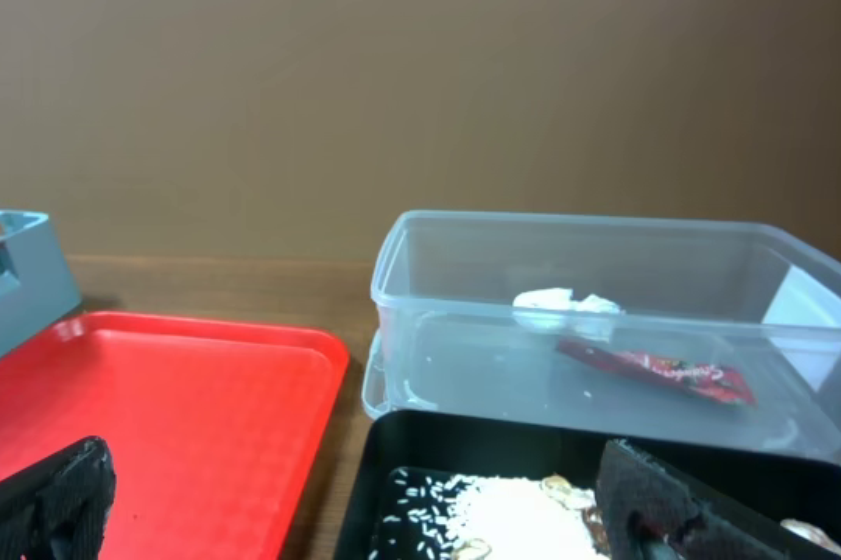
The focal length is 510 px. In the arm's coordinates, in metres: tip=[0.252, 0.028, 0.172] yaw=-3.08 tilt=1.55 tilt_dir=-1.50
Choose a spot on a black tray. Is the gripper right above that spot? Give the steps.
Black tray: pixel (798, 489)
Going straight down, the gripper lands: below the image
Error right in the image ≈ 0.239 m
Error up in the image ≈ 0.132 m
Image right, in the arm's axes = (cos(yaw), sin(yaw)) = (cos(-3.08), sin(-3.08)) = (-0.998, -0.062)
Image up, in the arm's axes = (-sin(yaw), cos(yaw)) = (0.062, -0.998)
Move = error right · image right + error up · image up = 0.239 · (-0.998, -0.062) + 0.132 · (0.062, -0.998) = (-0.230, -0.147) m
New position = tip + move = (0.252, 0.028) + (-0.230, -0.147) = (0.022, -0.119) m
Length of the move = √((-0.230)² + (-0.147)²) = 0.273 m
Lined up (within 0.02 m)? 0.273 ≥ 0.02, so no
